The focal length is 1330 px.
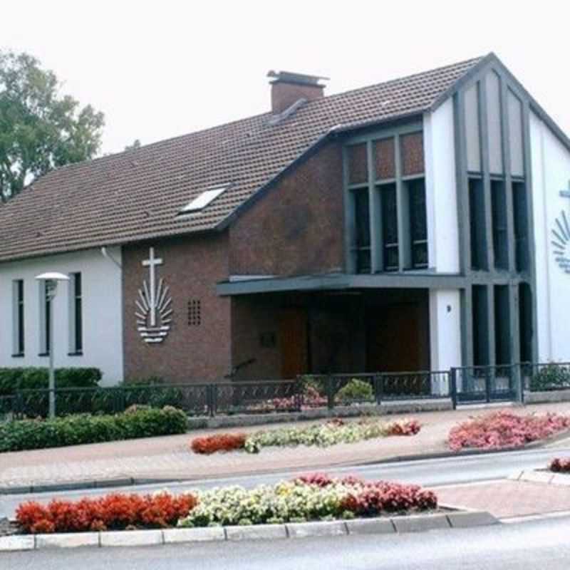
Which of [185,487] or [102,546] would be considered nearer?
[102,546]

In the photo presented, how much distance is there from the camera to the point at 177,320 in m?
35.4

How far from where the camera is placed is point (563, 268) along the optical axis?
3781cm

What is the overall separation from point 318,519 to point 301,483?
1.06 metres

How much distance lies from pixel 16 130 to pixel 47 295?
87.1 feet

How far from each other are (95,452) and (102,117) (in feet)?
154

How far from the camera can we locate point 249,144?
38719mm

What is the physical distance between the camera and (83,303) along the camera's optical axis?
3959cm

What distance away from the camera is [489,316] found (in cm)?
3528

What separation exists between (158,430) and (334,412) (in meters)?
4.50

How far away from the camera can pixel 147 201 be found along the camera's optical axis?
39500 mm

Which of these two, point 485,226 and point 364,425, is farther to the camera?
point 485,226

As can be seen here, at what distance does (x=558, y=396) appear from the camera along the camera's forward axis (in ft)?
111

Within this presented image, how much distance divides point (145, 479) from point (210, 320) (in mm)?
14301

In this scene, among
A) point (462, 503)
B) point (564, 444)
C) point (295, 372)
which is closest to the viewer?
point (462, 503)

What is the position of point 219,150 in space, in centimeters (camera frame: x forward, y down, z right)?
(4012, -405, -196)

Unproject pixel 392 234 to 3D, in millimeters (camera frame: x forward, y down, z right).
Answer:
(35719, -1348, 2877)

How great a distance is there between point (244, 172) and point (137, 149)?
1117cm

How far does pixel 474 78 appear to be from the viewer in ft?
117

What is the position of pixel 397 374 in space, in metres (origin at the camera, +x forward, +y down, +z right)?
(31.31, 2.10, 2.64)

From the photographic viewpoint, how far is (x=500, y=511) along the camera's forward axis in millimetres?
14492

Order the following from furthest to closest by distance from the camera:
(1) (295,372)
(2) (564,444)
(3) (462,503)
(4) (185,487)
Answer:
(1) (295,372)
(2) (564,444)
(4) (185,487)
(3) (462,503)

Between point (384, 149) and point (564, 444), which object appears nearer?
point (564, 444)
